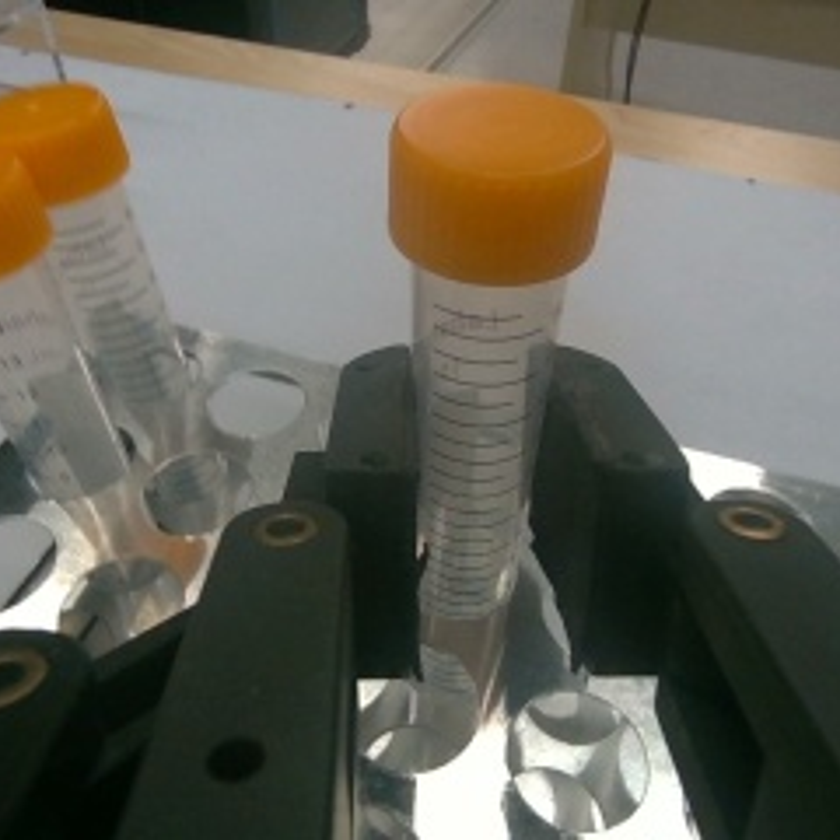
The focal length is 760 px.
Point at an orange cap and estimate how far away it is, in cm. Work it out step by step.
Position in the image: (498, 148)
Edge pixels: (389, 175), (602, 193)
Span in pixels = √((602 - 389)² + (193 - 175)²) = 214 px
Actual span ≈ 1.9 cm
Distance = focal length × actual span / span in pixels = 760 × 1.9 / 214 = 6.7 cm
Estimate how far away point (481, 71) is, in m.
2.07
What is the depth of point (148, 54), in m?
0.48
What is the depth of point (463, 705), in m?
0.10
